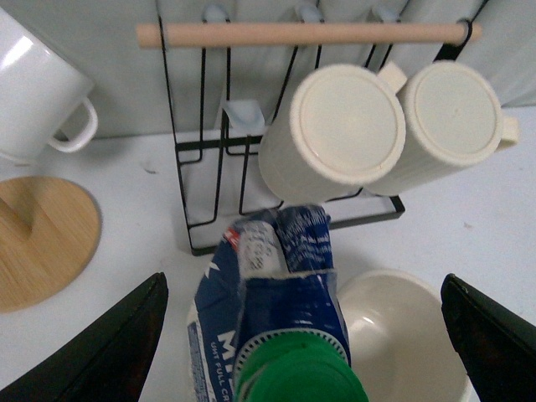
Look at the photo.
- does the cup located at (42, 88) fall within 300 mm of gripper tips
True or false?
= True.
